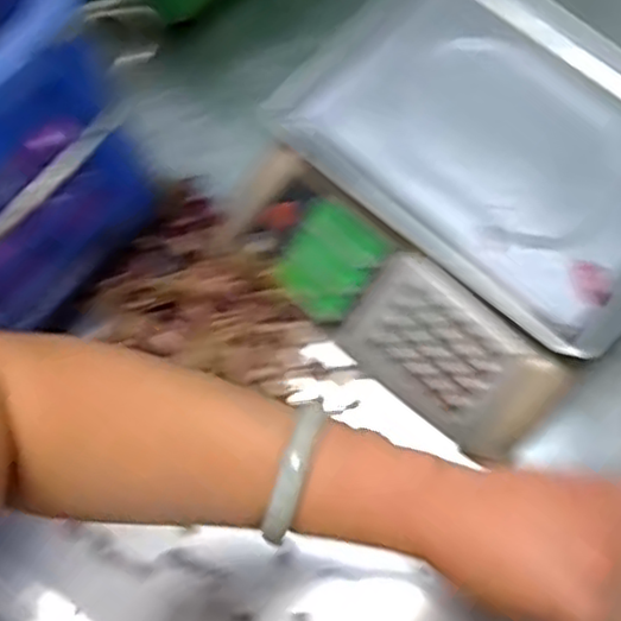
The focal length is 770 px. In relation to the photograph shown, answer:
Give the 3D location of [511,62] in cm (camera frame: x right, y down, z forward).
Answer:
(17.4, -21.3, 65.8)

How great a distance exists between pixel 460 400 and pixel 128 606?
32.2 cm

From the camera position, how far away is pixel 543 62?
0.658m

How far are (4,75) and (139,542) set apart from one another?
38.4cm

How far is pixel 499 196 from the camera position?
0.632 m

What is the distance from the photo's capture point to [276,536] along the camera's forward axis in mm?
365

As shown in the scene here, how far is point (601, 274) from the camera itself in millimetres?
586

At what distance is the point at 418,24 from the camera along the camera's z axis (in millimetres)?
671

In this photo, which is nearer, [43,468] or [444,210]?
[43,468]

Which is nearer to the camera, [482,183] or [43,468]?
[43,468]

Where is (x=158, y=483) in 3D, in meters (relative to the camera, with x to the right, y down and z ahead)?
(-0.065, 0.076, 0.342)

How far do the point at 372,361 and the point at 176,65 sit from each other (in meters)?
0.381

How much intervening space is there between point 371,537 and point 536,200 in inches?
14.34

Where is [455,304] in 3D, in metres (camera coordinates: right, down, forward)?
(0.124, -0.005, 0.643)

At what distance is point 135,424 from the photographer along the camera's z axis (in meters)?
0.342

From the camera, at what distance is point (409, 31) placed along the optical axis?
26.32 inches

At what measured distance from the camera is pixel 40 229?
617 millimetres

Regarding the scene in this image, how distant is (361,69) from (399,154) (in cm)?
8.0

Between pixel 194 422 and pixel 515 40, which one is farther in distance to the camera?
pixel 515 40

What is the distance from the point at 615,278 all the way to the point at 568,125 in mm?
143

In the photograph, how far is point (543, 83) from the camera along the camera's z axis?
651 millimetres
